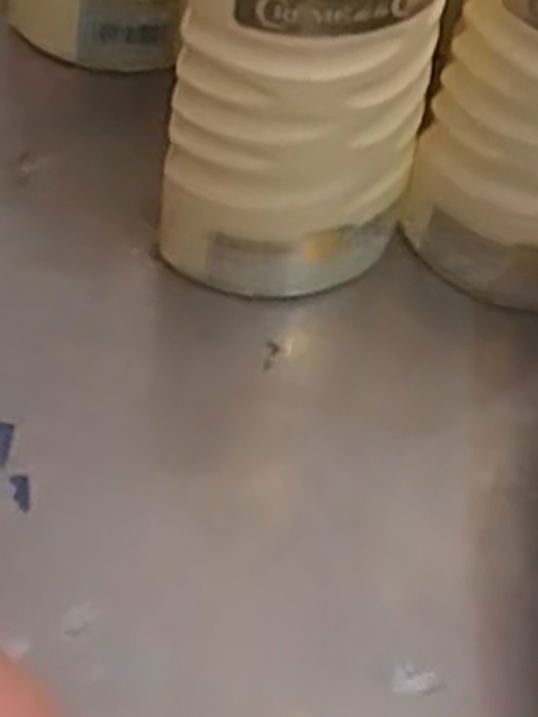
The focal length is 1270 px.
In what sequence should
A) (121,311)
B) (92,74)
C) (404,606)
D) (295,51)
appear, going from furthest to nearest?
(92,74) > (121,311) > (404,606) > (295,51)

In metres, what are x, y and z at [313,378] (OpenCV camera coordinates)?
(0.018, 0.007, 0.529)

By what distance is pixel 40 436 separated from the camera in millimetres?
493

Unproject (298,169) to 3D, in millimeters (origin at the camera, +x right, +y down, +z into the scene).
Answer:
(11, -72, 479)

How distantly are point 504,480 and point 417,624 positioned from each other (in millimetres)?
75

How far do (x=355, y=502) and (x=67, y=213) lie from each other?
0.577 ft

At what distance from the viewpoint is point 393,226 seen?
55.5 centimetres

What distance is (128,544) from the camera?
0.477 metres

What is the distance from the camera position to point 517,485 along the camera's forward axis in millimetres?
515

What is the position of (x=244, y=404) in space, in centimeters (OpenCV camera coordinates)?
(-1.0, 1.8, 51.6)

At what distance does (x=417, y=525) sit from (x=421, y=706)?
70 millimetres

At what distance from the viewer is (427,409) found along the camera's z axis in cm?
53.0

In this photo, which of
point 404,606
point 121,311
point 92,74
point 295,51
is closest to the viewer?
point 295,51

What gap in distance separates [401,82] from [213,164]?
3.05 inches

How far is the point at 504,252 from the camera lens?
52.8 centimetres

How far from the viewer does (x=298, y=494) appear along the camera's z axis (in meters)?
0.498

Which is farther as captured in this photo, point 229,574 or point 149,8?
point 149,8

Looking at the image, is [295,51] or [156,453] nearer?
[295,51]

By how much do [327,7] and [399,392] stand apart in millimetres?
179

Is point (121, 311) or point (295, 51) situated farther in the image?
point (121, 311)

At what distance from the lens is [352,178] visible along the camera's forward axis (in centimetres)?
49.2

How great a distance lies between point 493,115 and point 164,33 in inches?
6.74

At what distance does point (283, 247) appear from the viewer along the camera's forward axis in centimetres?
51.0
